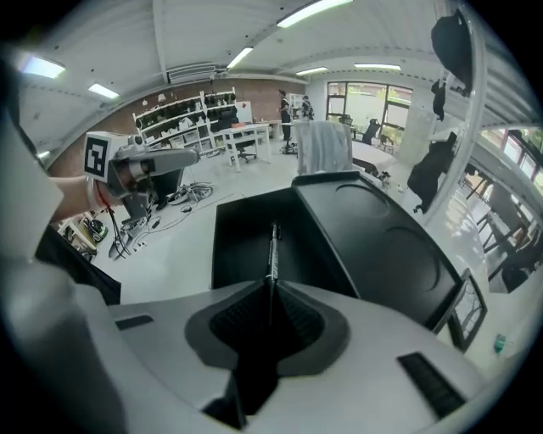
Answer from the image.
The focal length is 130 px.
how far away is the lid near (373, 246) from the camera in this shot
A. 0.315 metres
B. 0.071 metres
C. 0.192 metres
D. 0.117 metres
D
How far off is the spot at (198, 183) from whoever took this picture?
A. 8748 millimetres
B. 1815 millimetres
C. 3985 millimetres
B
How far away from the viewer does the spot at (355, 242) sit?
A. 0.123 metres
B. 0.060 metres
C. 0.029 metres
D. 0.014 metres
A
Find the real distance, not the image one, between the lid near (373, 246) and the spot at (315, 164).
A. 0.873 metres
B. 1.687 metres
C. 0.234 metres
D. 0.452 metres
A
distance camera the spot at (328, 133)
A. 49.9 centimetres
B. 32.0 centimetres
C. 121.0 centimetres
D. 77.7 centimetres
D
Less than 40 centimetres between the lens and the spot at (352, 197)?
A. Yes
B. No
A
